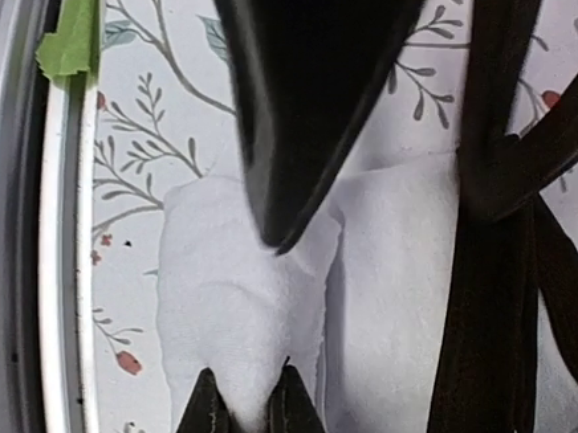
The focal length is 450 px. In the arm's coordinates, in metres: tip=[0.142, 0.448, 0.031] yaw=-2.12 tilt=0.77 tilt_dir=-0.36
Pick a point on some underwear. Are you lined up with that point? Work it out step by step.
Underwear: at (216, 290)
Going straight down, the gripper lands at: (251, 386)
Error right in the image ≈ -0.004 m
Error up in the image ≈ 0.022 m
Image right, in the arm's axes = (cos(yaw), sin(yaw)) = (cos(-2.12), sin(-2.12)) = (-0.522, -0.853)
Image up, in the arm's axes = (-sin(yaw), cos(yaw)) = (0.853, -0.522)
Move = error right × image right + error up × image up = -0.004 × (-0.522, -0.853) + 0.022 × (0.853, -0.522) = (0.021, -0.008) m
Goal = tip + move = (0.142, 0.448) + (0.021, -0.008) = (0.163, 0.440) m
Length of the move = √(0.021² + (-0.008)²) = 0.022 m
Lined up (within 0.02 m)? 0.022 ≥ 0.02, so no
